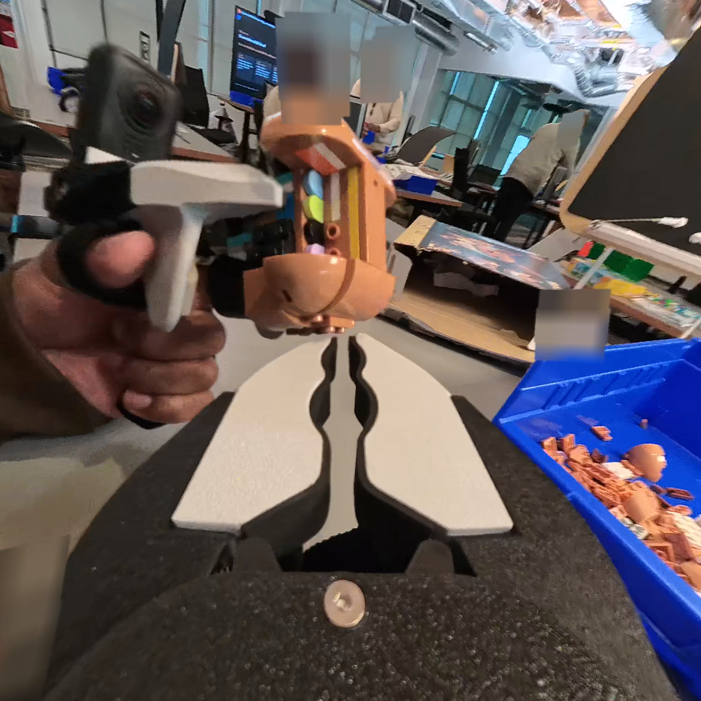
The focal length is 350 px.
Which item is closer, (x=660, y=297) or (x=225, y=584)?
(x=225, y=584)

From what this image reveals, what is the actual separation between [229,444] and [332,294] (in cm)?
5.5

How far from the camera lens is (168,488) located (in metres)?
0.068

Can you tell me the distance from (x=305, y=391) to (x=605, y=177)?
2.072 ft

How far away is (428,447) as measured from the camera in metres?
0.080

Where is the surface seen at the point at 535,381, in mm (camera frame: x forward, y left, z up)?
(244, -128, -21)

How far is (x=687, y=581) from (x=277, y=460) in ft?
1.007

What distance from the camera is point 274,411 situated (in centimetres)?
8.8

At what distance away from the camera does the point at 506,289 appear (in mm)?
617

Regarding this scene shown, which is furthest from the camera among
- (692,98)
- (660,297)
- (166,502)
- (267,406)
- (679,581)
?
(660,297)

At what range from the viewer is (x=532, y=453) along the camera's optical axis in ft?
0.750

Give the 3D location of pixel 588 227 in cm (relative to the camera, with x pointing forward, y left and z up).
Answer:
(52.2, -34.8, 18.1)

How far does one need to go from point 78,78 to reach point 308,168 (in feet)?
7.400

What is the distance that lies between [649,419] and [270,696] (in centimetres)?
50.1

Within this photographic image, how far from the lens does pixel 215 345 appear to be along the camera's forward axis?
0.587 feet

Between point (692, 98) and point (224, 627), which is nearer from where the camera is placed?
point (224, 627)

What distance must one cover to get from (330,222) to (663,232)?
563 millimetres

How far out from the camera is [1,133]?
396mm

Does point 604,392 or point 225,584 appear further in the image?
point 604,392

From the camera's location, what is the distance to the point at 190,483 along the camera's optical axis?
0.069 meters

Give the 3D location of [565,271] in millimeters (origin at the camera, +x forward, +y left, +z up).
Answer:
(1709, -1031, 381)

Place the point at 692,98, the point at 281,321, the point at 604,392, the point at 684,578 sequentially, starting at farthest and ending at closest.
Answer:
the point at 692,98, the point at 604,392, the point at 684,578, the point at 281,321

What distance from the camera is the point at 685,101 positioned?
0.472 m
